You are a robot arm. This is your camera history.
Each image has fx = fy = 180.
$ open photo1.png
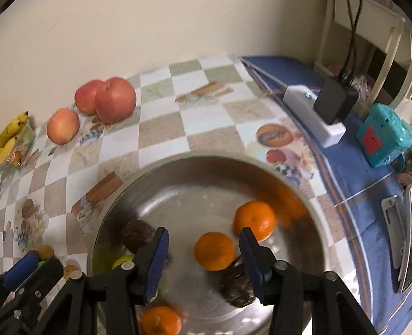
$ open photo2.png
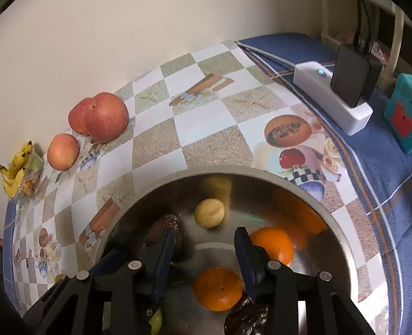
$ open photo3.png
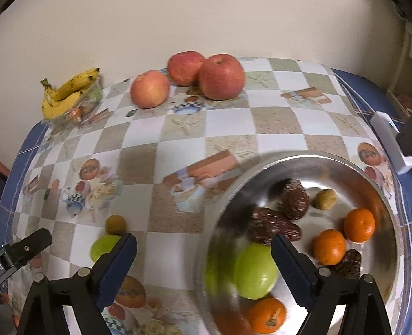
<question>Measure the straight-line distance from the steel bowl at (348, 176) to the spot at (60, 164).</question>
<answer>19.1 inches</answer>
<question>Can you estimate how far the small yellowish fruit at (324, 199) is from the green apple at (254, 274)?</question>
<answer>4.2 inches</answer>
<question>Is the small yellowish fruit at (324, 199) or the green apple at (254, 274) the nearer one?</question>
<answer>the green apple</answer>
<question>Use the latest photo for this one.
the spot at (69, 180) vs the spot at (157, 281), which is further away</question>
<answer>the spot at (69, 180)</answer>
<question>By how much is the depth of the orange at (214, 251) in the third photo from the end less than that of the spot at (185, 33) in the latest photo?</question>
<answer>6.9 inches</answer>
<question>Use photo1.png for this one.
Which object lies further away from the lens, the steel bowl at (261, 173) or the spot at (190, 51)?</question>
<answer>the spot at (190, 51)</answer>
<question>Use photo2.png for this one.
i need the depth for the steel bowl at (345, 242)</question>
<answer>3.5 inches</answer>
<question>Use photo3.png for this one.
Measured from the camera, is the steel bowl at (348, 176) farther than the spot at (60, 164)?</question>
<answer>no</answer>
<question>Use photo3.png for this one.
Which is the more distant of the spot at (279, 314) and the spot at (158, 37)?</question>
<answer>the spot at (158, 37)</answer>
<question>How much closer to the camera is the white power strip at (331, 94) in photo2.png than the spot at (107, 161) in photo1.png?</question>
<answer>2.7 inches</answer>
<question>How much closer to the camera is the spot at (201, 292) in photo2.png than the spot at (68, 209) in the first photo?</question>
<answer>3.5 inches</answer>
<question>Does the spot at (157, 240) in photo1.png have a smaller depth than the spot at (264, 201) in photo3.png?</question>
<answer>yes</answer>
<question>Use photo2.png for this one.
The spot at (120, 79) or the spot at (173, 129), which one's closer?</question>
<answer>the spot at (173, 129)</answer>
